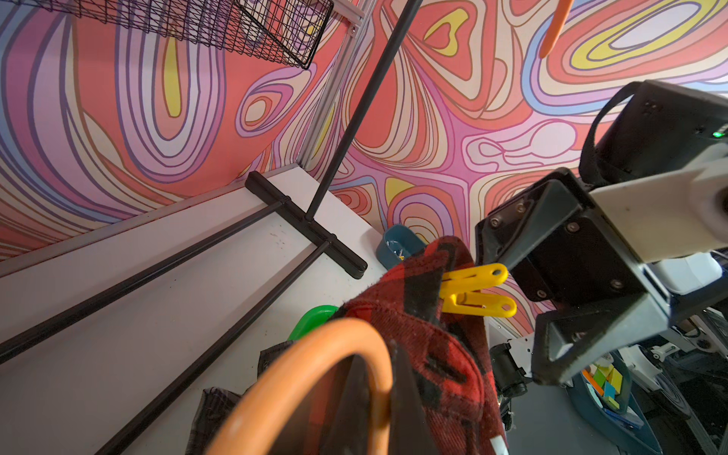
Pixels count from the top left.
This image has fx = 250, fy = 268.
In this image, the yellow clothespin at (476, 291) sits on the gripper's right.
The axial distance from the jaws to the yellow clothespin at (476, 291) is 48 mm.
